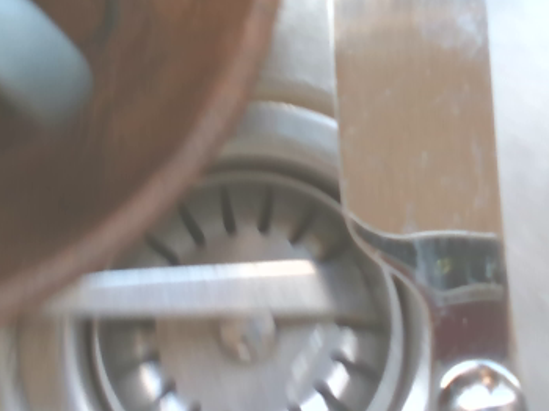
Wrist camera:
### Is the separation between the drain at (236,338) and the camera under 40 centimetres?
yes

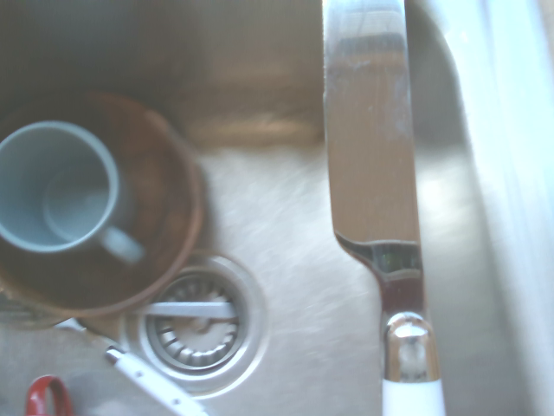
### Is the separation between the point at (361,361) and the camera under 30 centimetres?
no

